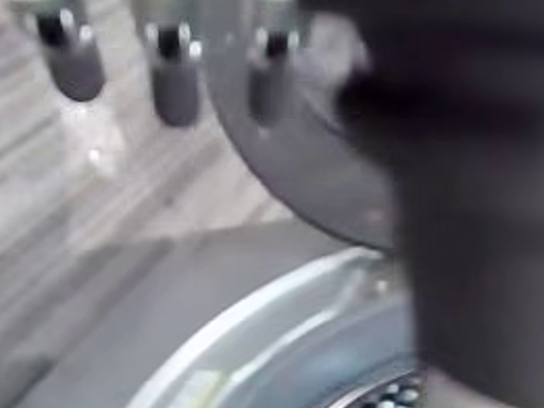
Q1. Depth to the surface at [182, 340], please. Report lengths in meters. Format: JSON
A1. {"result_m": 0.570}

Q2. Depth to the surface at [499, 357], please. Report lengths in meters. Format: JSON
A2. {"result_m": 0.064}

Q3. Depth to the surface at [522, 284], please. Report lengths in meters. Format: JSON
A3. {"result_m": 0.060}

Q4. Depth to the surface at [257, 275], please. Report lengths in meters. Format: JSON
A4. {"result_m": 0.614}

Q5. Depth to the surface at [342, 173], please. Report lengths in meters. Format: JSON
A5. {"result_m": 0.543}

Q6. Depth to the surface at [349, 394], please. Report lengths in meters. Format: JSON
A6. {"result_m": 0.510}

